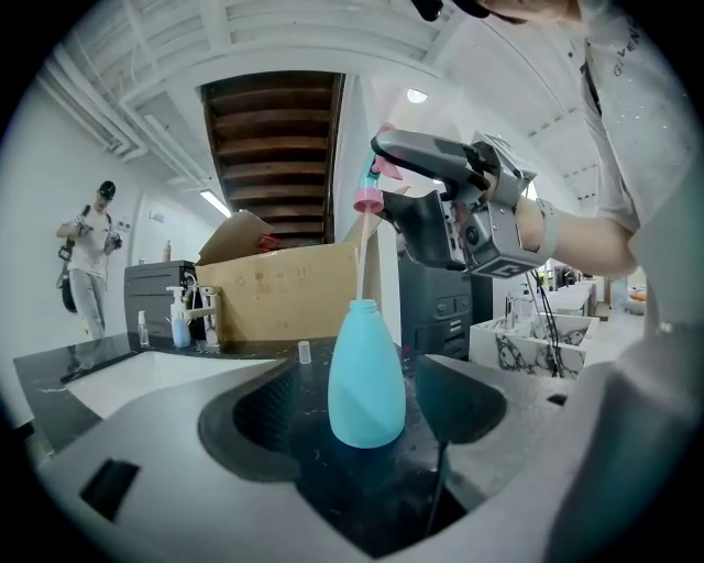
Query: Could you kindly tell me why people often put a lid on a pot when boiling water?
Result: A lid keeps the heat in, so the water boils faster.
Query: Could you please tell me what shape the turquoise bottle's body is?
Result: A rounded teardrop with a narrow neck
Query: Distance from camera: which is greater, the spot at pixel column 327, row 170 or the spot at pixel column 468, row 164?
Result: the spot at pixel column 327, row 170
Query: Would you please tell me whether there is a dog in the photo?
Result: No, there is no dog to be seen in the photo.
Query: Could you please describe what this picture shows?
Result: A fisheye view shows a turquoise bottle on a dark countertop with a gripper device on someone's arm holding a pink and blue spray top above it, while another person stands in the background near a cardboard box and a sink.
